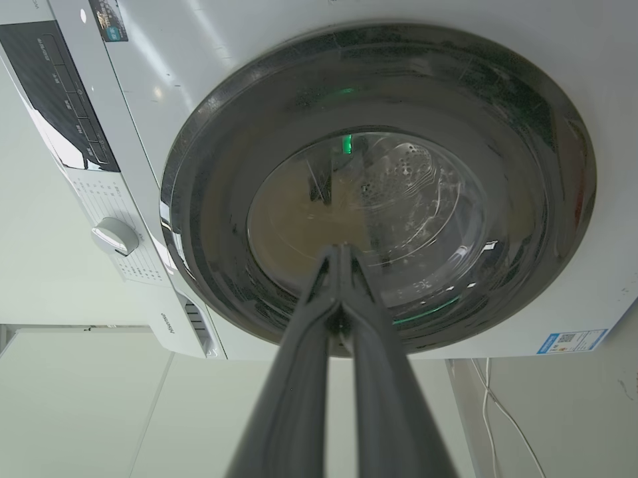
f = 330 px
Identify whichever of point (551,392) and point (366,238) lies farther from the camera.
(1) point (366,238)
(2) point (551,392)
2
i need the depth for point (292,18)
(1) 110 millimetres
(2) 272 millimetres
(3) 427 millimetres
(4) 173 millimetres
2
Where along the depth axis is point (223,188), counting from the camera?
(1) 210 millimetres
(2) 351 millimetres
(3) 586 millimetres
2
